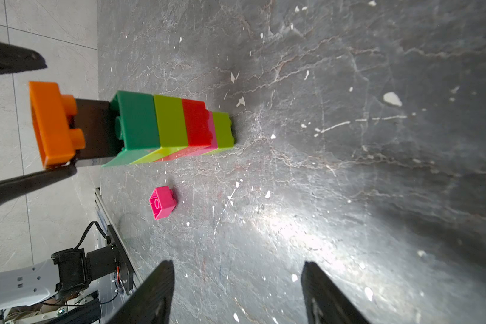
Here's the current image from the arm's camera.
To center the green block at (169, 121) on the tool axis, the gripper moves 48 millimeters to the left and 47 millimeters up.
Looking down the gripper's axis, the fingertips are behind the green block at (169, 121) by 64 millimeters.
